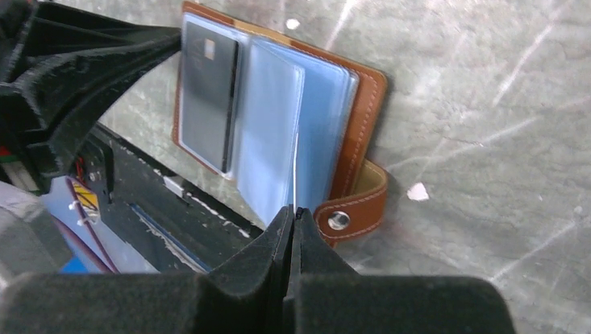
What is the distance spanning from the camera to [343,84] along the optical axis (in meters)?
0.157

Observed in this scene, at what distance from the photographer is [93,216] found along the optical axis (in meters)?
0.472

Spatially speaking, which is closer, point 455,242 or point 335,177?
point 455,242

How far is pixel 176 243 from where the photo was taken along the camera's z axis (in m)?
0.330

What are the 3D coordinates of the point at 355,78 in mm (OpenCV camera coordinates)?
(27, -40, 157)

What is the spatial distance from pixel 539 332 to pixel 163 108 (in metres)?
0.284

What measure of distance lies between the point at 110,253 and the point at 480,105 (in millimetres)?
480

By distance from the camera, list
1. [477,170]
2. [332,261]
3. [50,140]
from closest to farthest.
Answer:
[332,261] < [477,170] < [50,140]

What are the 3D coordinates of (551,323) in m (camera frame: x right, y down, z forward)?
(0.102, 0.063, 0.134)

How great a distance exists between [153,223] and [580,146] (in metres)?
0.345

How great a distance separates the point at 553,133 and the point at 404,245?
0.081 metres

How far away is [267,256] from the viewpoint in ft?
0.293

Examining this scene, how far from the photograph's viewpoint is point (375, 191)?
15.7 cm

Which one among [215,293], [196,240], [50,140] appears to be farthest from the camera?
[196,240]

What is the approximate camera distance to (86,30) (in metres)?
0.203

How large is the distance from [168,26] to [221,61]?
59 millimetres

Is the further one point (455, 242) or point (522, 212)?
point (455, 242)

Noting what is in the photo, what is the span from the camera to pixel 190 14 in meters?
0.221

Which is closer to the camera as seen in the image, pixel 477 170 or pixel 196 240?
pixel 477 170

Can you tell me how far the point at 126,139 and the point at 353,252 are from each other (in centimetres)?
26.6

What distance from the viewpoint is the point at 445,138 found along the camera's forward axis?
14.4 cm

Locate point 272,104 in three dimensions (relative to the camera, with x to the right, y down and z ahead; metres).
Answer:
(-0.012, -0.033, 0.183)

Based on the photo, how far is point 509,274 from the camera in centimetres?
14.0
